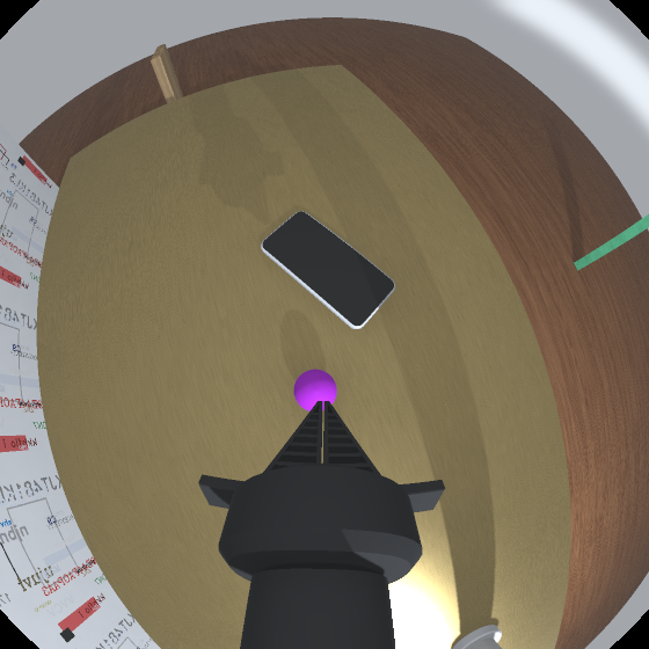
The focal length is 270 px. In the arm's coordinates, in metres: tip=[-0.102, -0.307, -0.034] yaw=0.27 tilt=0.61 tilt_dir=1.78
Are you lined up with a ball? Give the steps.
Ball: at (314, 388)
Going straight down, the gripper lands at: (320, 400)
Offset right in the image ≈ -0.006 m
Offset up in the image ≈ 0.010 m
Image right, in the arm's axes = (cos(yaw), sin(yaw)) = (cos(0.27), sin(0.27)) = (0.964, 0.267)
Image up, in the arm's axes = (-sin(yaw), cos(yaw)) = (-0.267, 0.964)
Move = offset right · image right + offset up · image up = -0.006 · (0.964, 0.267) + 0.010 · (-0.267, 0.964) = (-0.008, 0.008) m
Goal = tip + move = (-0.102, -0.307) + (-0.008, 0.008) = (-0.110, -0.299) m
Distance to move = √((-0.008)² + 0.008²) = 0.011 m
Lined up (within 0.02 m)? 0.011 < 0.02, so yes
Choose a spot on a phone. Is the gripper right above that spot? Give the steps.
Phone: at (329, 268)
Going straight down, the gripper lands at: (320, 400)
Offset right in the image ≈ 0.008 m
Offset up in the image ≈ 0.138 m
Image right, in the arm's axes = (cos(yaw), sin(yaw)) = (cos(0.27), sin(0.27)) = (0.964, 0.267)
Image up, in the arm's axes = (-sin(yaw), cos(yaw)) = (-0.267, 0.964)
Move = offset right · image right + offset up · image up = 0.008 · (0.964, 0.267) + 0.138 · (-0.267, 0.964) = (-0.029, 0.135) m
Goal = tip + move = (-0.102, -0.307) + (-0.029, 0.135) = (-0.131, -0.172) m
Distance to move = √((-0.029)² + 0.135²) = 0.138 m
Lined up (within 0.02 m)? 0.138 ≥ 0.02, so no
